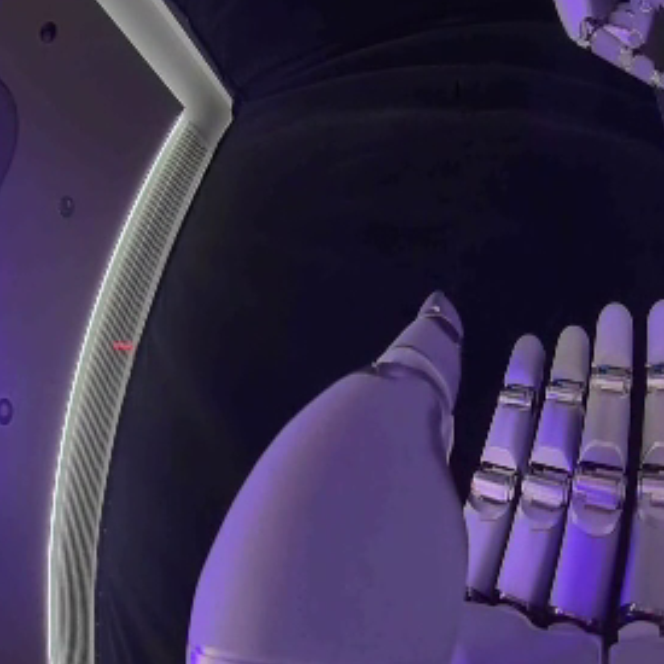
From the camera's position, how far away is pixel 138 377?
46.07 inches

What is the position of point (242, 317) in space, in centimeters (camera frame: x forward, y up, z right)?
(86.5, 3.4, -23.2)

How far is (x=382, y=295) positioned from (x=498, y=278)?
0.709 feet

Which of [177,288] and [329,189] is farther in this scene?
[177,288]

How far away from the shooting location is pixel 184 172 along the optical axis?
1.449 meters

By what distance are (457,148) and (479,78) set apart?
217 millimetres

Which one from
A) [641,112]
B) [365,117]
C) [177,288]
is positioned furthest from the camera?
[177,288]

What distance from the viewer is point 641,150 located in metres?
0.414

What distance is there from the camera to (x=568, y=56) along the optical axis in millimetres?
578

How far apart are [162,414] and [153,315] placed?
0.423 m

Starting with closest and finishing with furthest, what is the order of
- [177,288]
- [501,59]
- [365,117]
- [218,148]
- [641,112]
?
[641,112]
[501,59]
[365,117]
[177,288]
[218,148]

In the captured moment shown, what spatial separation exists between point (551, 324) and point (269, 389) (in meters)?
0.560

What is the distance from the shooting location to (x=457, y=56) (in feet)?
2.542

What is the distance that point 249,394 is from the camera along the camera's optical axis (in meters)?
0.751

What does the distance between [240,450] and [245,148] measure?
991 mm

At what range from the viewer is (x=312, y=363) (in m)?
0.668

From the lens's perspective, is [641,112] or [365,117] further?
[365,117]

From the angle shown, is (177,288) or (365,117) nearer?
(365,117)

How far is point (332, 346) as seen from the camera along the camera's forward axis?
654 mm

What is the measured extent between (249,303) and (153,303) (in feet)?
2.230

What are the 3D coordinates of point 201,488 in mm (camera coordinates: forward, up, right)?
(758, -287, -333)

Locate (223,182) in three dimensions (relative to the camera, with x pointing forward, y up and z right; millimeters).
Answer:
(1291, 477, -446)

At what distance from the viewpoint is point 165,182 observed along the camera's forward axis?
138.0cm
